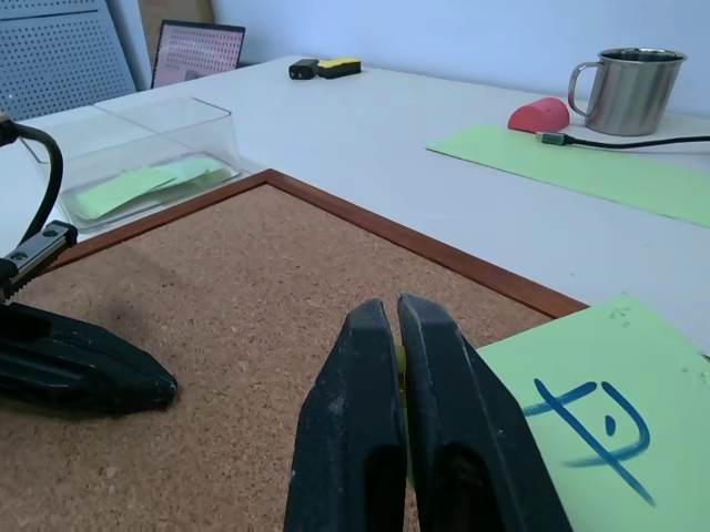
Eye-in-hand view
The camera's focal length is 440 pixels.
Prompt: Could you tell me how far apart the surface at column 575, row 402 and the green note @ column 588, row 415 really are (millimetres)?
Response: 5 mm

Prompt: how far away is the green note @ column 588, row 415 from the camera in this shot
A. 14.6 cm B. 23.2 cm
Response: A. 14.6 cm

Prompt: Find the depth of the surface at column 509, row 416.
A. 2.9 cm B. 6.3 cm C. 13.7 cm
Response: B. 6.3 cm

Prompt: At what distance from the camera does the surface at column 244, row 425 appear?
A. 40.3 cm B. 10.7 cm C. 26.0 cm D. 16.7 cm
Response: D. 16.7 cm

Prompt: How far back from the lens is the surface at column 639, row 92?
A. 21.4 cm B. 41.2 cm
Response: B. 41.2 cm

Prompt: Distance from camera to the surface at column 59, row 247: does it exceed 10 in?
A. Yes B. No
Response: B. No

